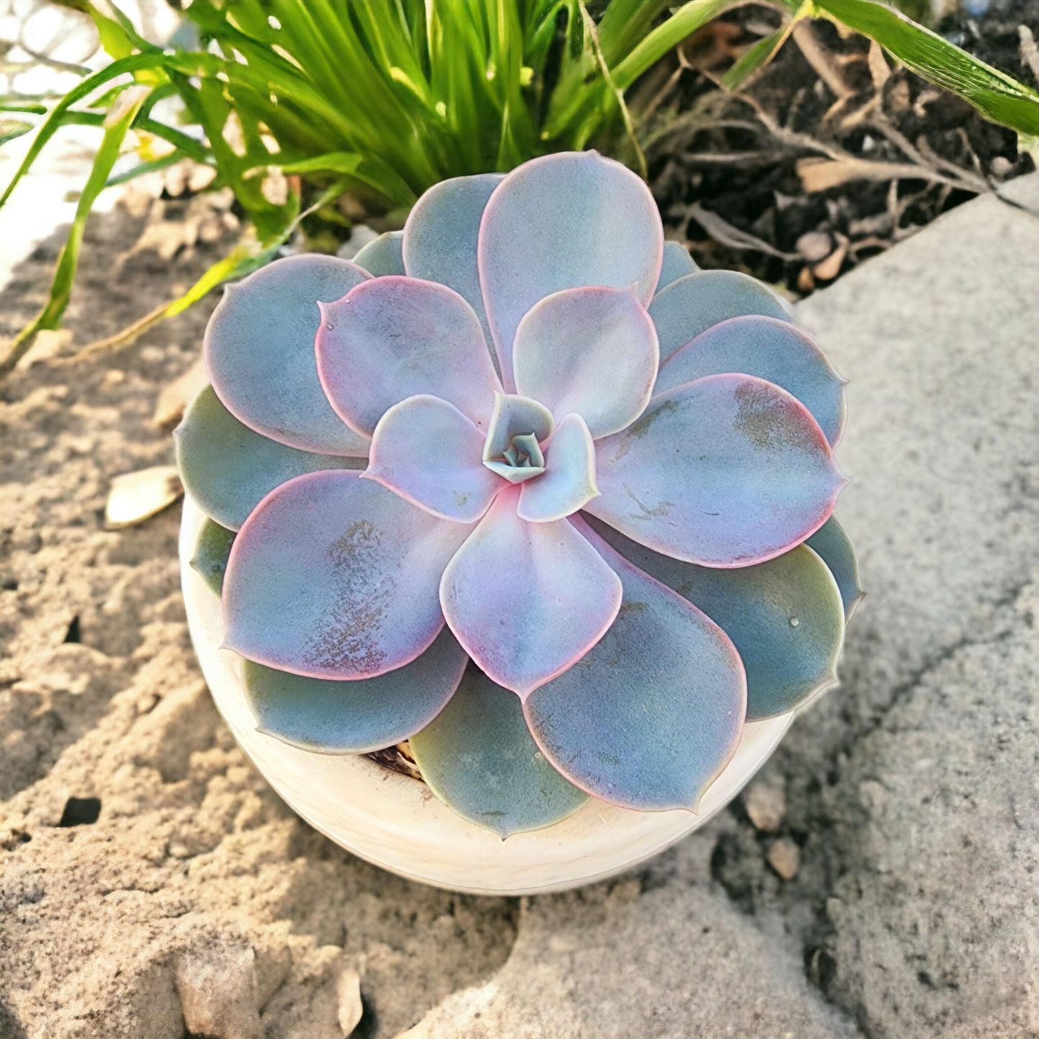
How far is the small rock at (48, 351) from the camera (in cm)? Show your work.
Edges: (20, 369), (63, 328)
Physical span ≈ 2.3 cm
Span in pixels = √((63 − 20)² + (369 − 328)²) = 59 px
Focal length ≈ 990 px
Distance = focal length × physical span / span in pixels = 990 × 2.3 / 59 = 38.6 cm
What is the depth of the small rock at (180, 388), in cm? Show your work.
Edges: (203, 360), (154, 425)
Physical span ≈ 3.1 cm
Span in pixels = √((203 − 154)² + (425 − 360)²) = 81 px
Distance = focal length × physical span / span in pixels = 990 × 3.1 / 81 = 37.9 cm
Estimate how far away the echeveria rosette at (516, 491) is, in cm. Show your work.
Edges: (181, 474), (843, 474)
Physical span ≈ 13.5 cm
Span in pixels = 843 − 181 = 662 px
Distance = focal length × physical span / span in pixels = 990 × 13.5 / 662 = 20.2 cm
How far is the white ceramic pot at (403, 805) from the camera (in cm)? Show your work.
Edges: (179, 532), (776, 748)
Physical span ≈ 14.5 cm
Span in pixels = √((776 − 179)² + (748 − 532)²) = 635 px
Distance = focal length × physical span / span in pixels = 990 × 14.5 / 635 = 22.6 cm
